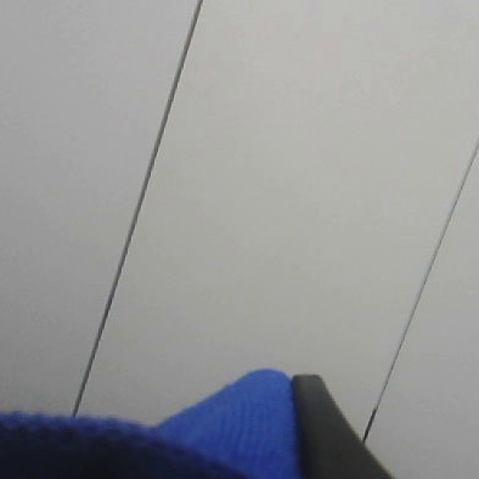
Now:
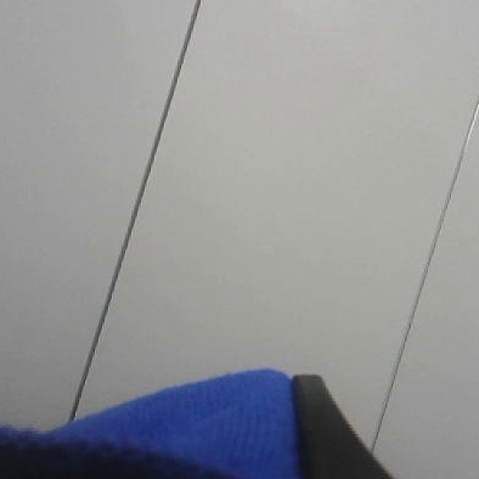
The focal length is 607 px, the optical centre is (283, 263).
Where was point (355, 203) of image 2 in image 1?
[400, 94]
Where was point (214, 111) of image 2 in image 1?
out of view
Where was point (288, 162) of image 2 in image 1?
[331, 47]
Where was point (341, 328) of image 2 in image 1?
[376, 226]
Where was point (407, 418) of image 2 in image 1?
[438, 317]
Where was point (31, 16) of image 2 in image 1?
out of view
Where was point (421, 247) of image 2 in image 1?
[465, 143]
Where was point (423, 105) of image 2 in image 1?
out of view
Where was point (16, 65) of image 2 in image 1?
out of view
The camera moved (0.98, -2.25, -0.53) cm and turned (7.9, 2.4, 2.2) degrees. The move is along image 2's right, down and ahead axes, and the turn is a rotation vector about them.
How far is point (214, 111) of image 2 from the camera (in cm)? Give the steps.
Match in image 1: out of view, so can't triangulate
Estimated depth ≈ 59.7 cm
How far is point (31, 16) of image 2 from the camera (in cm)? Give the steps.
Match in image 1: out of view, so can't triangulate
Estimated depth ≈ 58.5 cm
